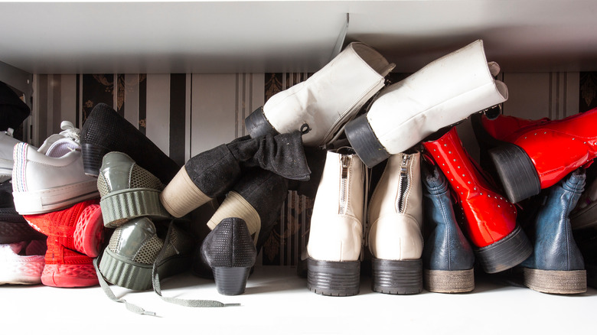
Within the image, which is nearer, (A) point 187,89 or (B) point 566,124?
(B) point 566,124

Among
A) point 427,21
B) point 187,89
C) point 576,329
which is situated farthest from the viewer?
point 187,89

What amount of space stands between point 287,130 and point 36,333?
0.56 meters

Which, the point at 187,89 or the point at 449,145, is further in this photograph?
the point at 187,89

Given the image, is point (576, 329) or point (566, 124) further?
point (566, 124)

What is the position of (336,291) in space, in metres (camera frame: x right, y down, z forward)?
(0.07, 0.24, 0.79)

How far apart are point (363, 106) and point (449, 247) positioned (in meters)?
0.35

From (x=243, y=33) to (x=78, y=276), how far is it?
61 cm

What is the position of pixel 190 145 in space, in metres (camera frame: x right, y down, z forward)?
(-0.31, -0.06, 1.19)

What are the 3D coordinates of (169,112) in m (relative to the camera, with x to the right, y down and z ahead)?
(-0.37, -0.16, 1.20)

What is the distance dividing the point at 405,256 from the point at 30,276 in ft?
2.54

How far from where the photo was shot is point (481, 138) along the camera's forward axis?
1.04m

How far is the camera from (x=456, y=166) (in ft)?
2.71

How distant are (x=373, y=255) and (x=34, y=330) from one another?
1.96 ft

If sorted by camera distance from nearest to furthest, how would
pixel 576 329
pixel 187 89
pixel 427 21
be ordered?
1. pixel 576 329
2. pixel 427 21
3. pixel 187 89

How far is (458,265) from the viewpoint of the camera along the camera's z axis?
81 cm

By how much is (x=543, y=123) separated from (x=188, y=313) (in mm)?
842

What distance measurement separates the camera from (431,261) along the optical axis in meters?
0.83

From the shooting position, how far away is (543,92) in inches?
45.1

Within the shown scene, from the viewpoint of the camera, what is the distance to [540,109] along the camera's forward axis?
1.15 m

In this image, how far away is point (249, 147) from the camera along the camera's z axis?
86 centimetres

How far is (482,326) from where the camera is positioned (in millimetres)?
649

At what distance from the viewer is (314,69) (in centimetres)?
114
